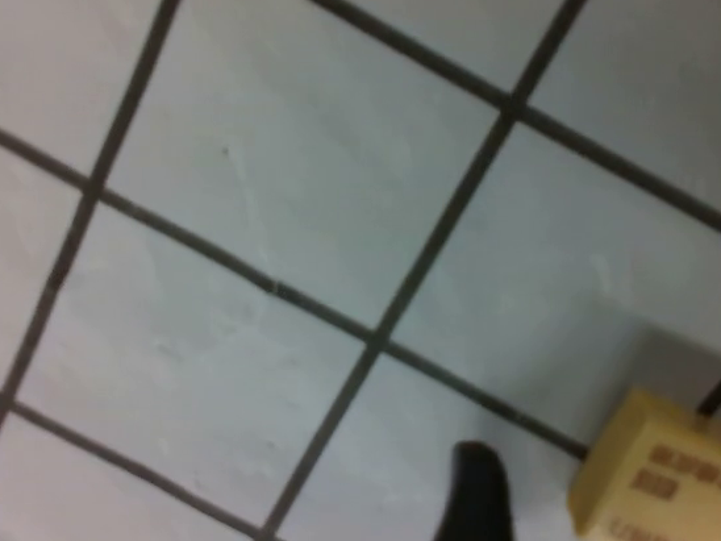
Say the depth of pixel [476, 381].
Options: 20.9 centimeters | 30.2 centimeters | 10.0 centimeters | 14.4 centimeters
14.4 centimeters
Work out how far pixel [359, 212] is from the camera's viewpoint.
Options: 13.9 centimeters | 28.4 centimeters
13.9 centimeters
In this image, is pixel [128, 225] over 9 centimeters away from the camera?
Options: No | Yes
Yes
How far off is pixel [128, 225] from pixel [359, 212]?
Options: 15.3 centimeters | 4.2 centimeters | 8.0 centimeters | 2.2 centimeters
4.2 centimeters
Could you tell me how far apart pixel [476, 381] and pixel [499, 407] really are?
0.6 centimeters
